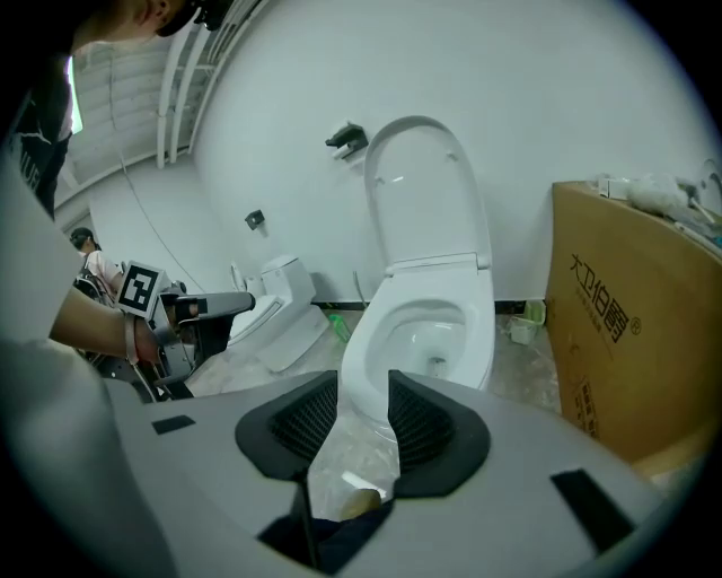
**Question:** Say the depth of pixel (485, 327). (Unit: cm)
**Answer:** 31.6

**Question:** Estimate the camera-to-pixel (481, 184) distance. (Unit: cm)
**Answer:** 55.3

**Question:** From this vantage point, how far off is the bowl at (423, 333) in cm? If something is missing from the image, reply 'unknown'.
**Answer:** 57.1

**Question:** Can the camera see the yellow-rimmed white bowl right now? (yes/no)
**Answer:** No

